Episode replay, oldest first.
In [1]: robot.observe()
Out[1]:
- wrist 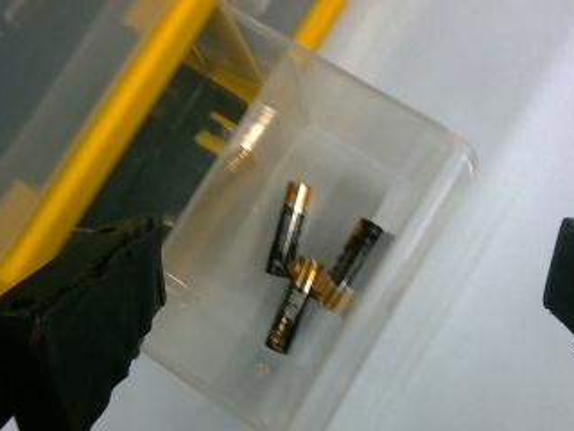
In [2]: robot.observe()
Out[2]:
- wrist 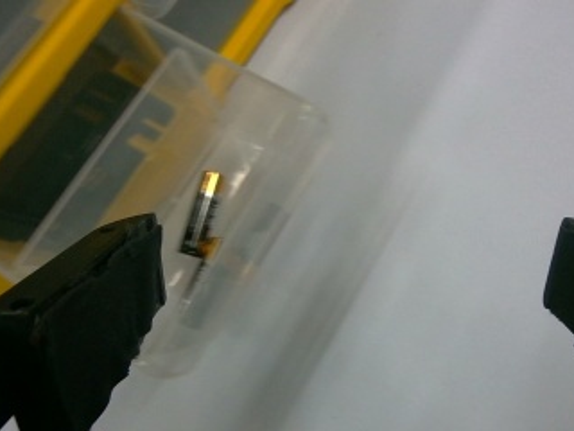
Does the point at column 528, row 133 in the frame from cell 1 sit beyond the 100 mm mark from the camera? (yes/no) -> Yes.
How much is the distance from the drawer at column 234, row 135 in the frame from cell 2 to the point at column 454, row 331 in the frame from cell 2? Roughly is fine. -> About 186 mm, straight-line.
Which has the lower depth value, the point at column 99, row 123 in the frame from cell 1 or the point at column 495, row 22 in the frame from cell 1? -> It's the point at column 99, row 123 in the frame from cell 1.
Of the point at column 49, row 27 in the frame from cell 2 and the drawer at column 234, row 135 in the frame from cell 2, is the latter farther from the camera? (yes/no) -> Yes.
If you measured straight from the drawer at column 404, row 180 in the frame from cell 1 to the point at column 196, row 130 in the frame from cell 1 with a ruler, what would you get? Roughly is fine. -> ~126 mm
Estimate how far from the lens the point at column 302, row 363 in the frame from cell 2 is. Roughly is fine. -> Its depth is about 224 mm.
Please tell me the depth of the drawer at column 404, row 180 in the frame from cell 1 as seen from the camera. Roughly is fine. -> Maybe 226 mm.
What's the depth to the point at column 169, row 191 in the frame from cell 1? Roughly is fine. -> It's 232 mm away.
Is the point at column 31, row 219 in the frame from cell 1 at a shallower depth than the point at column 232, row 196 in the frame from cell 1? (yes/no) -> Yes.
